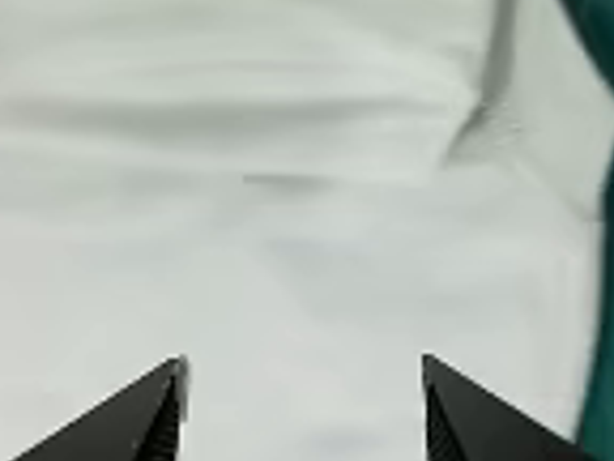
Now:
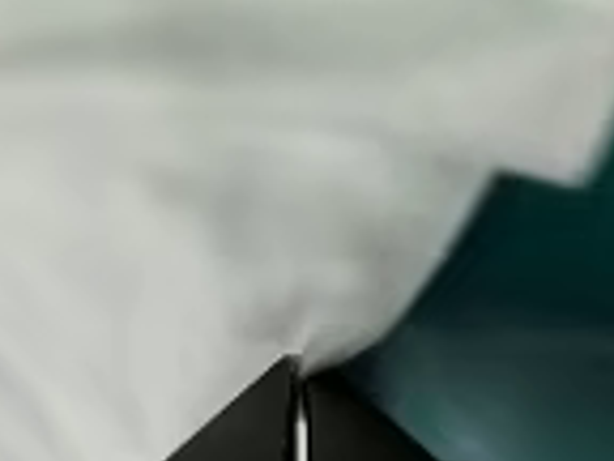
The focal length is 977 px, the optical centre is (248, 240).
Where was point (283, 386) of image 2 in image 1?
on the gripper
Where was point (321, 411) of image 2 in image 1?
on the gripper
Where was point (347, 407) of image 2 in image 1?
on the gripper
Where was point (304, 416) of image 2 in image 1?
on the gripper
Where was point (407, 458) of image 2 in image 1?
on the gripper
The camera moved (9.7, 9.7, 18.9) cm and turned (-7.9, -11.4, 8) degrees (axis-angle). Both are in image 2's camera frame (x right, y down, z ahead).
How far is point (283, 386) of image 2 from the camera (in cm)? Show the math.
Match in image 1: it moves with the camera, so can't triangulate
Depth ≈ 15.3 cm
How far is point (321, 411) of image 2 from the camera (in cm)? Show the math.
Match in image 1: it moves with the camera, so can't triangulate
Depth ≈ 14.5 cm
